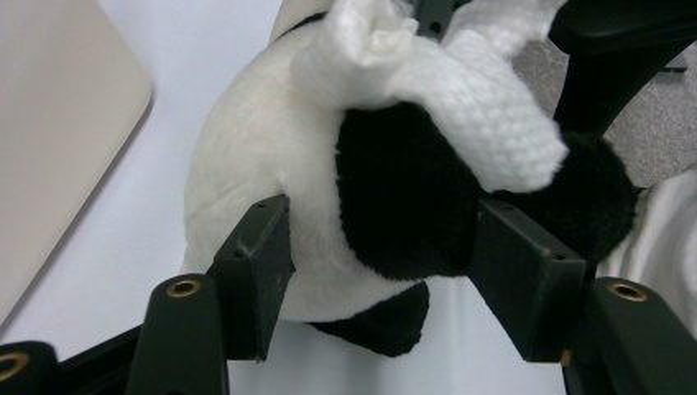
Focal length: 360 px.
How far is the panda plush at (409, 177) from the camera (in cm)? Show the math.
Real size ≈ 12.6 cm
Opposite edges: (188, 177), (627, 177)
Apparent size = 627 − 188 = 439 px
Distance from the camera = focal length × real size / apparent size = 360 × 12.6 / 439 = 10.3 cm
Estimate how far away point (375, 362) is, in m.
0.20
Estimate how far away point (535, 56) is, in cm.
116.2
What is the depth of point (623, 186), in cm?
10.0
